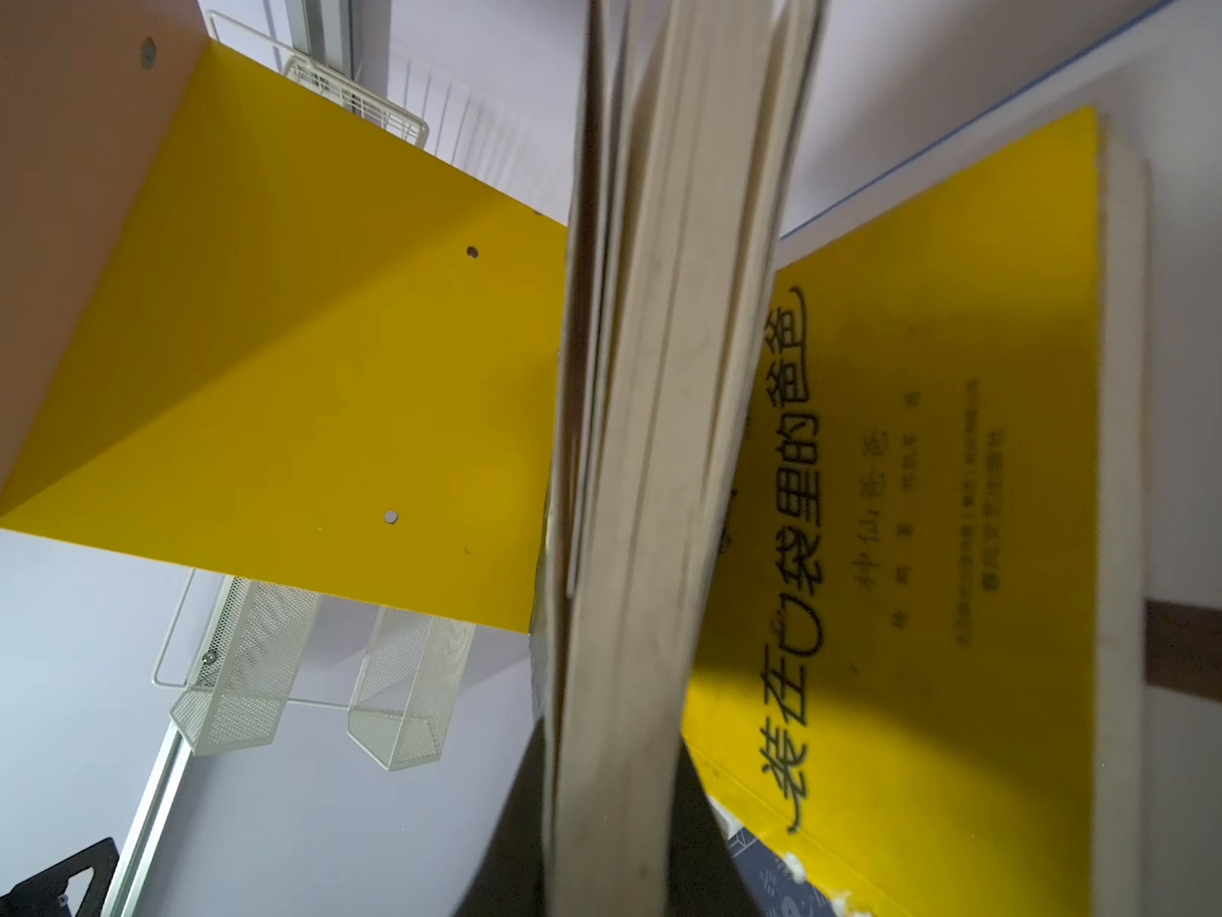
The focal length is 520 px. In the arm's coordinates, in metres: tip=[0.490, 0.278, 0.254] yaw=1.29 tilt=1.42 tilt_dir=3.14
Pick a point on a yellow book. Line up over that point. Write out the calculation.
Yellow book: pixel (908, 476)
Spot straight below the gripper: (809, 778)
Offset right in the picture ≈ 0.051 m
Offset up in the picture ≈ 0.041 m
Picture right, in the arm's axes = (cos(yaw), sin(yaw)) = (cos(1.29), sin(1.29)) = (0.277, 0.961)
Picture up, in the arm's axes = (-sin(yaw), cos(yaw)) = (-0.961, 0.277)
Move = offset right × picture right + offset up × picture up = 0.051 × (0.277, 0.961) + 0.041 × (-0.961, 0.277) = (-0.025, 0.060) m
Goal = tip + move = (0.490, 0.278) + (-0.025, 0.060) = (0.465, 0.338) m
Distance to move = √((-0.025)² + 0.060²) = 0.065 m
Lined up to begin with (within 0.02 m)? 0.065 ≥ 0.02, so no
